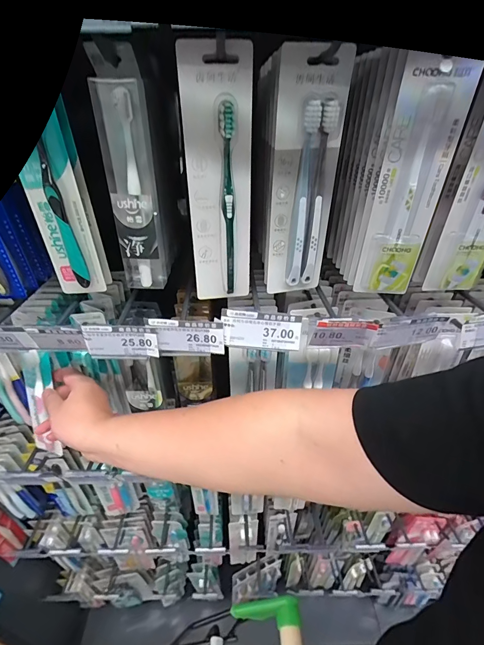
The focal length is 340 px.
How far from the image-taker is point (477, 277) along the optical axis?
0.39m

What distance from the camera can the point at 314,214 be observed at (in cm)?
37.1

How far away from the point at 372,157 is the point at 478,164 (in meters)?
0.10

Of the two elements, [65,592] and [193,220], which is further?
[65,592]

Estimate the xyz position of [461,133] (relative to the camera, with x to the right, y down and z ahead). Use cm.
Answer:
(19.7, -16.9, 30.8)

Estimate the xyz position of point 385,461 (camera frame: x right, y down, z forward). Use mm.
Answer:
(106, 103, 255)

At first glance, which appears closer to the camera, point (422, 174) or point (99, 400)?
point (422, 174)

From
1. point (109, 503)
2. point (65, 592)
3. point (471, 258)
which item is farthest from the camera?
point (65, 592)

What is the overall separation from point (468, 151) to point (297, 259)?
0.673ft

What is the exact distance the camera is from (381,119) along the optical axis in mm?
334

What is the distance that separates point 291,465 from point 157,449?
142 mm

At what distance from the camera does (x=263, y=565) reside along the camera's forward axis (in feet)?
3.02

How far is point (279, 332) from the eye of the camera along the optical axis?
0.37 m

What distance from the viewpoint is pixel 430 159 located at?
0.33 meters

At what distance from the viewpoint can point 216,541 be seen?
2.567ft

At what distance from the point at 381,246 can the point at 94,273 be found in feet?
1.05

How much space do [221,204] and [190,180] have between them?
0.04m

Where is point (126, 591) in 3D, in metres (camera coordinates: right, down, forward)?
(-0.306, 0.713, 0.910)

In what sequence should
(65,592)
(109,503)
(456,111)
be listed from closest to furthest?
(456,111) → (109,503) → (65,592)

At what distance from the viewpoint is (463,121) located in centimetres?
29.9

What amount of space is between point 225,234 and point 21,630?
117.1 centimetres

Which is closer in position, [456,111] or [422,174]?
[456,111]

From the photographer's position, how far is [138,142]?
12.63 inches
